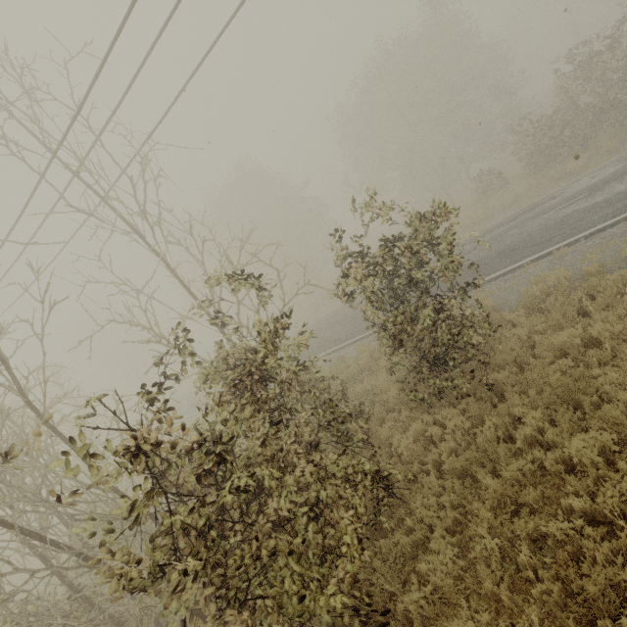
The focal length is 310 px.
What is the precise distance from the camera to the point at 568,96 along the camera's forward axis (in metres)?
18.7

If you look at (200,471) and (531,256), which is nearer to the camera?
(200,471)

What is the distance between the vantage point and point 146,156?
28.8ft

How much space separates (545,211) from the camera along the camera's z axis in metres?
14.4

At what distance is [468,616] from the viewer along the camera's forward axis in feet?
14.3

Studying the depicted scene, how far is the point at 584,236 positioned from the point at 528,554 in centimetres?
1078

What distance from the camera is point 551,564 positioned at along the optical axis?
14.7ft

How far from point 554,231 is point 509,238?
6.67 ft

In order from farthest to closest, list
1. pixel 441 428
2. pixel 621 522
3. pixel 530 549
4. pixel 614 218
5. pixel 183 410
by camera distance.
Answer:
pixel 183 410 > pixel 614 218 > pixel 441 428 > pixel 530 549 > pixel 621 522

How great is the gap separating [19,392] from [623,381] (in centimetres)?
1090

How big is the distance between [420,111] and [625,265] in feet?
82.0

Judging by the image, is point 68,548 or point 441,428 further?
point 441,428

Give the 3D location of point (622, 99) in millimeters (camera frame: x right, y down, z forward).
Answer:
(16145, -11181, 16375)

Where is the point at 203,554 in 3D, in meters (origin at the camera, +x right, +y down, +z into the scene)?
(-1.06, 2.31, 3.00)

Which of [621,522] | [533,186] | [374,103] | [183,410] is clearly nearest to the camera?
[621,522]

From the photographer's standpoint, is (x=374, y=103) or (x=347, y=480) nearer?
(x=347, y=480)

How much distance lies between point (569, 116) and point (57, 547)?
94.7ft

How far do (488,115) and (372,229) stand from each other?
2375cm

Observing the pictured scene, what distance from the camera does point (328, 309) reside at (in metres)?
24.9

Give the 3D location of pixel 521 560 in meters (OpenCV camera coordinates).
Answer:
(3.03, 3.60, 4.56)
